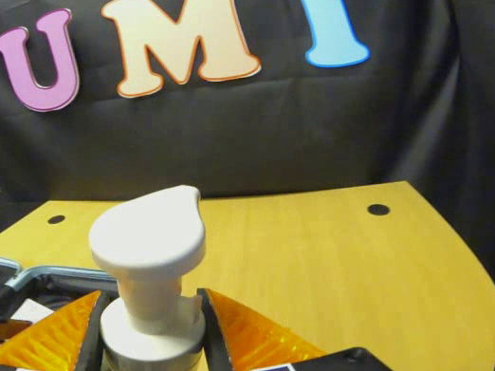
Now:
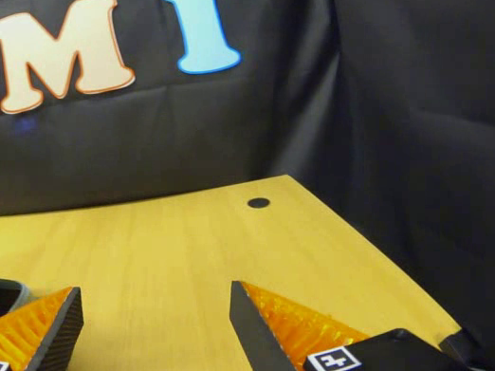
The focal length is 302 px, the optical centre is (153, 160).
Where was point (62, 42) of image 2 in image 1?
[182, 25]
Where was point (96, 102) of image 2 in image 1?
[218, 90]
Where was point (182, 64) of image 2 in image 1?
[310, 55]
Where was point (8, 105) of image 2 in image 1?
[125, 89]
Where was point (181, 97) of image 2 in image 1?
[308, 90]
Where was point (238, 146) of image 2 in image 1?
[361, 147]
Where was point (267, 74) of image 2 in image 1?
[394, 73]
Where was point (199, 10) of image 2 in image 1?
[325, 0]
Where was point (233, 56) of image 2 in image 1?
[362, 51]
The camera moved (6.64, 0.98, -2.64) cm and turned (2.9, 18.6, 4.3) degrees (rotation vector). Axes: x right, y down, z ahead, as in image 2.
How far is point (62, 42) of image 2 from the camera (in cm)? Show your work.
Match in image 1: (182, 25)
Lens distortion: too large to triangulate
Depth ≈ 73.3 cm
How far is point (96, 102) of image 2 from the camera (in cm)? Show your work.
Match in image 1: (218, 90)
Lens distortion: too large to triangulate
Depth ≈ 77.6 cm
